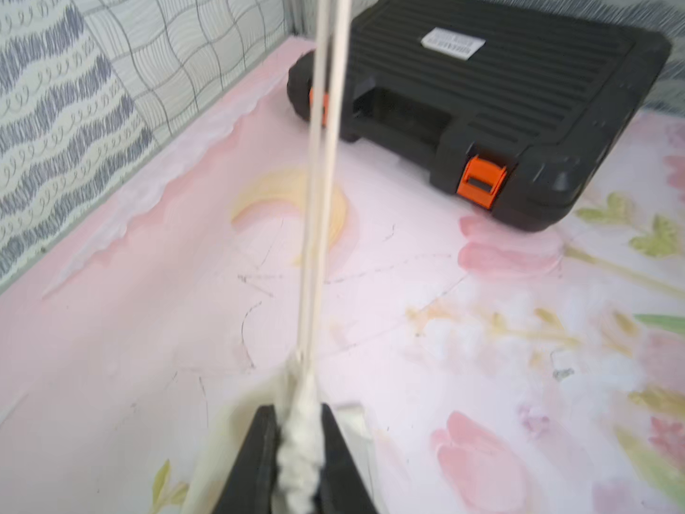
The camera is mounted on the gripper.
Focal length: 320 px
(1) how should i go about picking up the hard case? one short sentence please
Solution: make sure both latches are shut, then lift it by the handle on its front edge.
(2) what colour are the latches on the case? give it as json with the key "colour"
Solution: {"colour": "orange"}
(3) which is nearer, the white label @ 453,45 or the black case @ 533,114
Solution: black case
(4) distance the white label @ 453,45 and the black case @ 533,114
Answer in inches. Number only.
Solution: 5.9
(5) Is the point at 163,494 nearer than 20 inches to the camera or not? Return a boolean.
Solution: True
(6) How far is the point at 460,405 away from the point at 461,124 (inches)? Number only.
Solution: 10.0
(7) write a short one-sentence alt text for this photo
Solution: a gripper holds a pale, twisted strip of material above a pink floral cloth, with a hard plastic case behind it.
